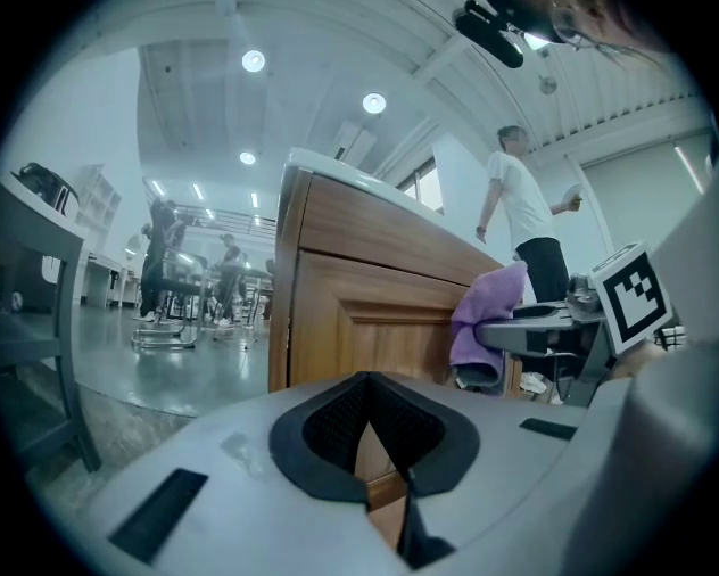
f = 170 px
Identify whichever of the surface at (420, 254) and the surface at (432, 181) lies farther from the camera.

I think the surface at (432, 181).

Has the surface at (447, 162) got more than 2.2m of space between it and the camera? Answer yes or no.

yes

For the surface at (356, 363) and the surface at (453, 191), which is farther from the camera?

That's the surface at (453, 191).

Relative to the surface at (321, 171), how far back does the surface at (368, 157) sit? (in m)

It's 4.04m farther away.

